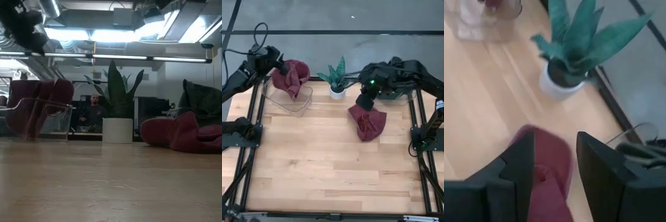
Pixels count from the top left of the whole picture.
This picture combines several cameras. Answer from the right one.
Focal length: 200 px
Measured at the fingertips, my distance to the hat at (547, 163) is 13.5 in.
